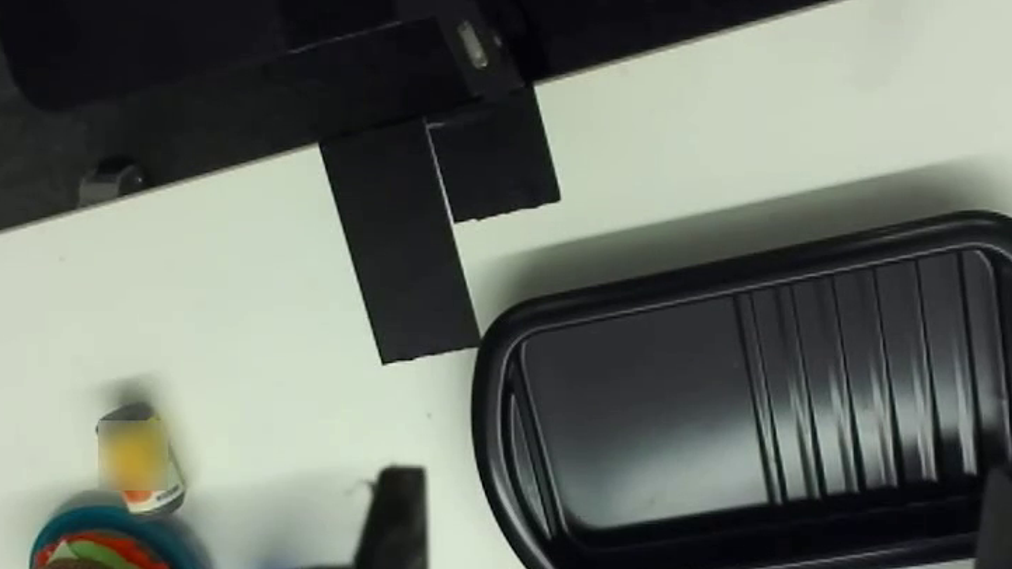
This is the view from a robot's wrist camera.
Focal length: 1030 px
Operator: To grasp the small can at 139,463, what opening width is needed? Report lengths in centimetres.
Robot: Best guess: 3.4 centimetres.
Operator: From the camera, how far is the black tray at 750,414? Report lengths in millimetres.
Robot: Estimated at 476 millimetres.
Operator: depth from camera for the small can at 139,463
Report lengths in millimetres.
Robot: The camera is 512 millimetres from the small can at 139,463.
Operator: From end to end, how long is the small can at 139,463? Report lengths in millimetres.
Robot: That's around 57 millimetres.
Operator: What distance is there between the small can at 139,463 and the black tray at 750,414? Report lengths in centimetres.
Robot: About 29.9 centimetres.
